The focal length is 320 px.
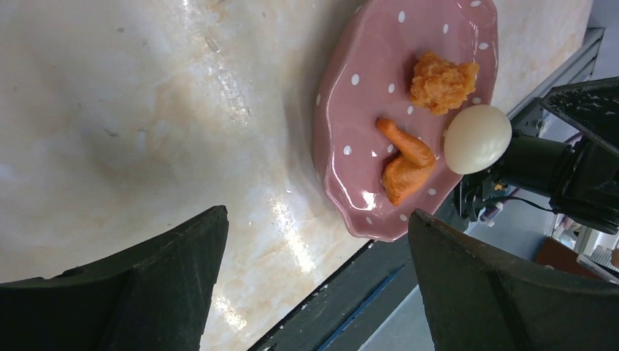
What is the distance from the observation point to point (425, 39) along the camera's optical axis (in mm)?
217

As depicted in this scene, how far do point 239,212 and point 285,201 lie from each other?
0.03 meters

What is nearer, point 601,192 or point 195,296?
point 195,296

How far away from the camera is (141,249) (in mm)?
93

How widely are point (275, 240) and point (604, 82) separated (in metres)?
0.23

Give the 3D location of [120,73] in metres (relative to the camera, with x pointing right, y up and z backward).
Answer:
(-0.077, 0.040, -0.123)

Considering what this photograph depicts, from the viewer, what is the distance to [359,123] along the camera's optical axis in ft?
0.67

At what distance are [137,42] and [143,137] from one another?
0.04 m

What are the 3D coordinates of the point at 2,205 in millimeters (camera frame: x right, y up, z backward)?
(-115, -11, -115)

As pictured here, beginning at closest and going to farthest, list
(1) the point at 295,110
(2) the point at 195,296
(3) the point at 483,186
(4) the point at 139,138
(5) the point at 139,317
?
(5) the point at 139,317 < (2) the point at 195,296 < (4) the point at 139,138 < (1) the point at 295,110 < (3) the point at 483,186

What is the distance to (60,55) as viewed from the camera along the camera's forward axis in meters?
0.11

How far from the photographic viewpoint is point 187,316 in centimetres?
10.5

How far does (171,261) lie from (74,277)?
0.085 feet

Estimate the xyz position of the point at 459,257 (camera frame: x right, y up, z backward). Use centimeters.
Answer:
(4.4, -2.5, -9.5)

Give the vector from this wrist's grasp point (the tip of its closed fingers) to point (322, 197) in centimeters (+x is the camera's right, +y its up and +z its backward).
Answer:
(0.5, 0.4, -7.2)

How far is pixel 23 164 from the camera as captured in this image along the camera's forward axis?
114 mm

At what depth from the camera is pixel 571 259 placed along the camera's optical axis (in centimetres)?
68.2

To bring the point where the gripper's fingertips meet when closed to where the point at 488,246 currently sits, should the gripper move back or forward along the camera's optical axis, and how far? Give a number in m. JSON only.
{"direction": "back", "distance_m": 0.052}

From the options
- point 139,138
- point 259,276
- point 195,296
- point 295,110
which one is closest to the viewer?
point 195,296

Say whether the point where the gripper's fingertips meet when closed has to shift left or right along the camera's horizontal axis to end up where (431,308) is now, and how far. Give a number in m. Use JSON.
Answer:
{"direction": "right", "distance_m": 0.044}

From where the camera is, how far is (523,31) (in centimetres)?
33.0

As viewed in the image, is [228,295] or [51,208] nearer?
[51,208]

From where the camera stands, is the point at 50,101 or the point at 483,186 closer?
the point at 50,101

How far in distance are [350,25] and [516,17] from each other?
24.3cm

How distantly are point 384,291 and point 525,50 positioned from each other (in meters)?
0.31

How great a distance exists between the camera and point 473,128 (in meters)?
0.25

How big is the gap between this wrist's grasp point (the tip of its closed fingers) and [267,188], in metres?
0.05
